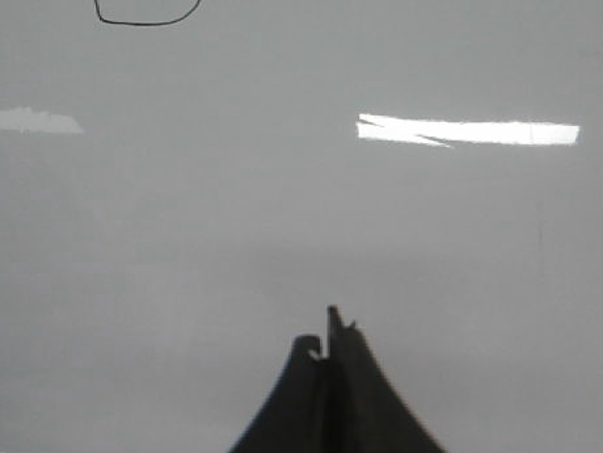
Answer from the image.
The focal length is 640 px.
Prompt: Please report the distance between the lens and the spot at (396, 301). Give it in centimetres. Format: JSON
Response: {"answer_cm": 35.8}

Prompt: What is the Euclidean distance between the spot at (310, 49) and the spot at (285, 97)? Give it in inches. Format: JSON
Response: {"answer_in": 1.2}

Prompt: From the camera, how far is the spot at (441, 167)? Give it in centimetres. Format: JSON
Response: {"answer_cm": 34.7}

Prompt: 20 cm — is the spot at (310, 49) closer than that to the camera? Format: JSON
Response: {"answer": false}

